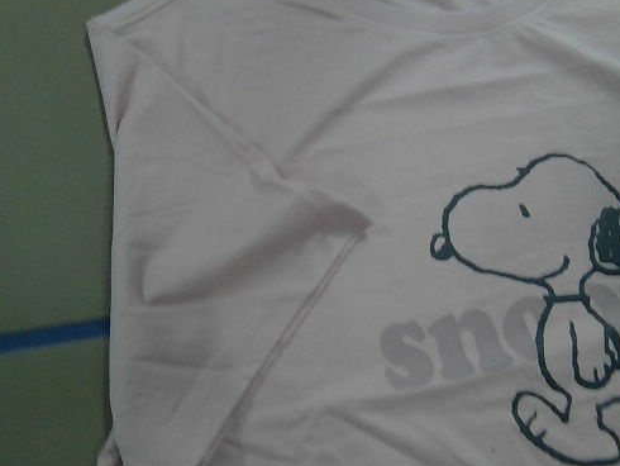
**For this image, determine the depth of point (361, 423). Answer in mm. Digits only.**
290

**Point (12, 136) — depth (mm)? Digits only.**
331

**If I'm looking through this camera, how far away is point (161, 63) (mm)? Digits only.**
348

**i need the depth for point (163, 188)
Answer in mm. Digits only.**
325

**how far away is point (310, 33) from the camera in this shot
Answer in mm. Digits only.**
361

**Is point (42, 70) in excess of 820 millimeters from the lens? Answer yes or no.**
No.

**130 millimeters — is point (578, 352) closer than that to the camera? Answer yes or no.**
No.

